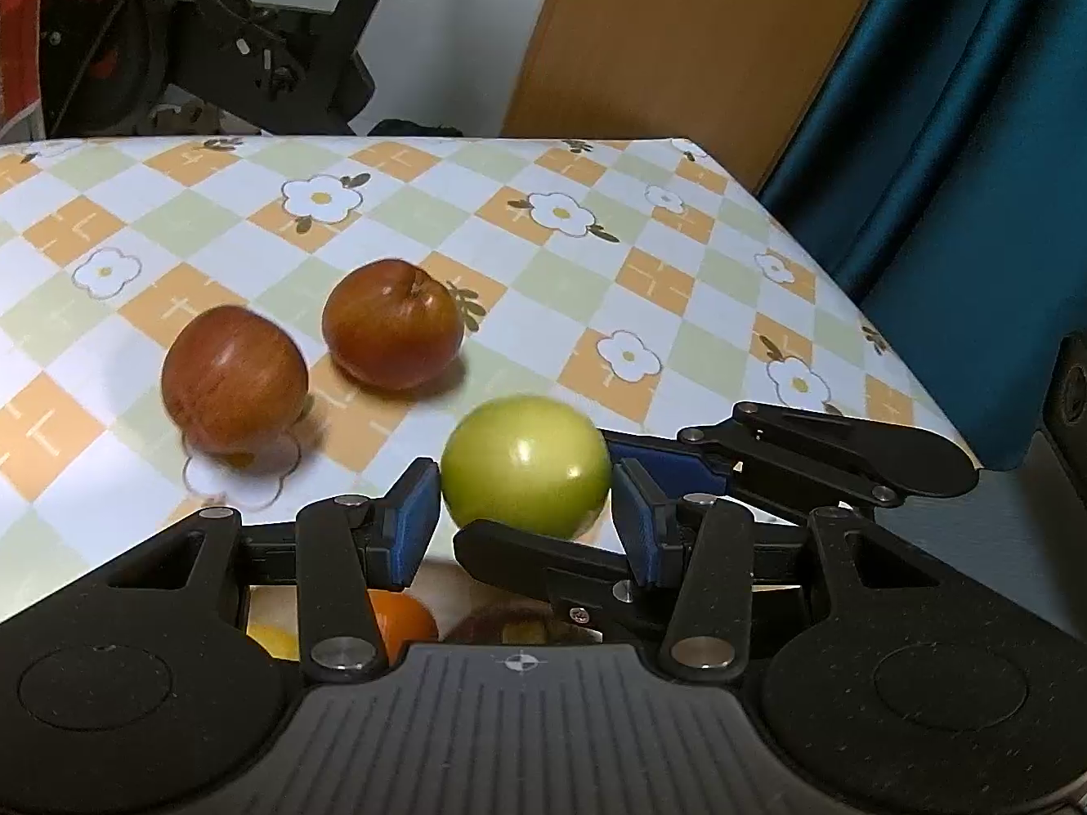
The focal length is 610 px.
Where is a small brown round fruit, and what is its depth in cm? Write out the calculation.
Location: (391, 326)
Edges: (338, 284), (445, 368)
Span in pixels = sqrt((445 - 338)**2 + (368 - 284)**2) = 136 px
Actual span ~ 6.3 cm
Distance from the camera = focal length * actual span / span in pixels = 610 * 6.3 / 136 = 28.3 cm
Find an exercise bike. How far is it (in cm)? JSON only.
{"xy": [123, 31], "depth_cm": 79.7}
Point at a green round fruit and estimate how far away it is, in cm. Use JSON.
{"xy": [527, 463], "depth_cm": 13.7}
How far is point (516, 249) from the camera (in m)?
0.40
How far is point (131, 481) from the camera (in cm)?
21.4
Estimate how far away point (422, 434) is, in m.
0.28
